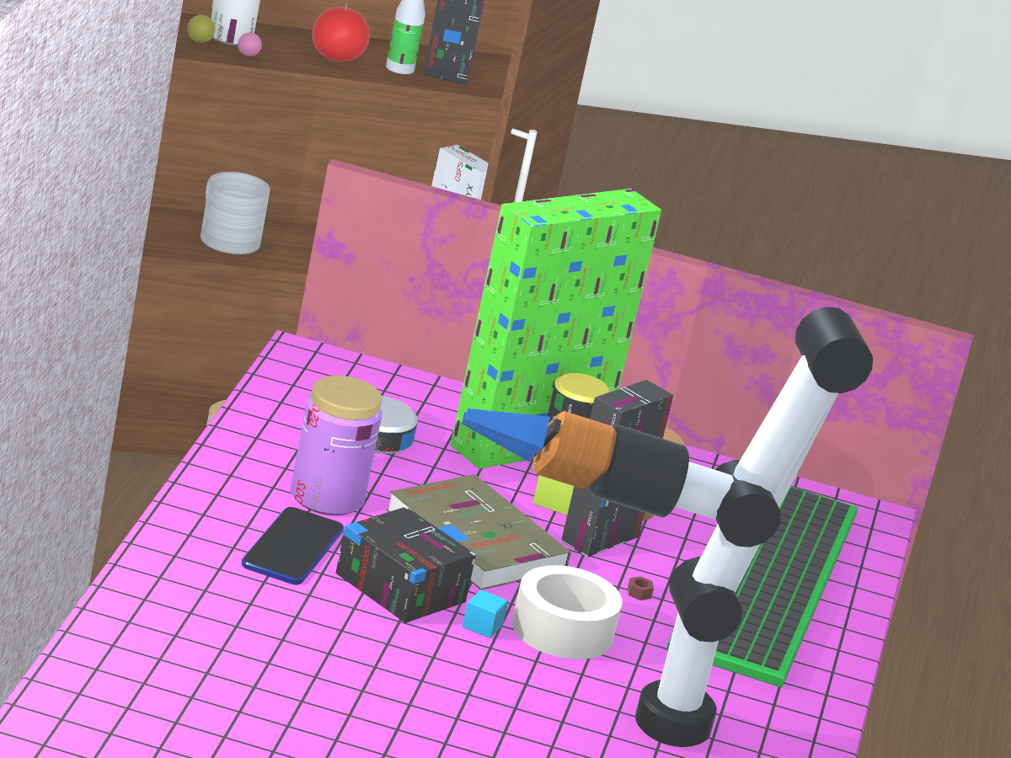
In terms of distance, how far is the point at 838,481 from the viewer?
4068 millimetres

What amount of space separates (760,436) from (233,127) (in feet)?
6.092

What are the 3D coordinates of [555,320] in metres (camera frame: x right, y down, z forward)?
(0.057, -0.067, 3.702)

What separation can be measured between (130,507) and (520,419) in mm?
1714

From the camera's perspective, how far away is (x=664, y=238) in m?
5.968

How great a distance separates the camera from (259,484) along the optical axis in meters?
3.612

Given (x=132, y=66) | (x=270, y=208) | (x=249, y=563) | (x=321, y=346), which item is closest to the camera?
(x=249, y=563)

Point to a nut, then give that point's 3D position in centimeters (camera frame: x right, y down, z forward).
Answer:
[640, 588], at (14.8, 22.9, 354.5)

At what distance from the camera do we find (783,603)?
357.1cm

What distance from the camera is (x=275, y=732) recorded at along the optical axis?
3180 millimetres

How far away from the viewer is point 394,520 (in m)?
3.474

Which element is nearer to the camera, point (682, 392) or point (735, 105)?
point (682, 392)

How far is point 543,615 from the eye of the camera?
3.396 meters

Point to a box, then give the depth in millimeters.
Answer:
(554, 305), 3689 millimeters

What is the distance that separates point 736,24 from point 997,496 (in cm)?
149.8

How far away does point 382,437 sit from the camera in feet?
12.199

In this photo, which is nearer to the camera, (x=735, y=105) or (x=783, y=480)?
(x=783, y=480)

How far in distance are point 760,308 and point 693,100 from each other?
2.560 m

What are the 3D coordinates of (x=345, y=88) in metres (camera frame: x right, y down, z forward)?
(-0.238, -0.432, 4.826)
